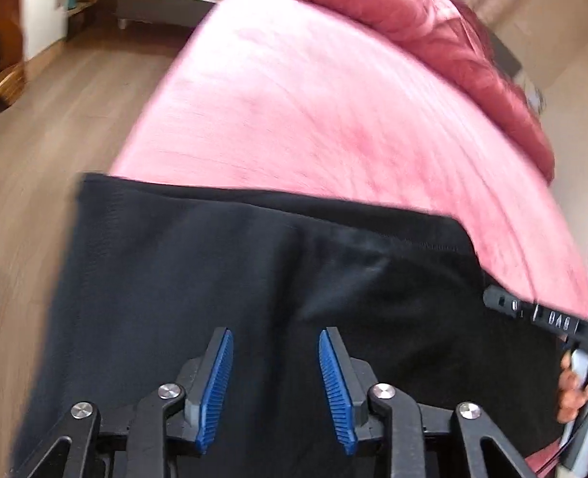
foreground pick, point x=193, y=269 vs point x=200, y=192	point x=193, y=269
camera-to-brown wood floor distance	76.0cm
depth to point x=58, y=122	70.5cm
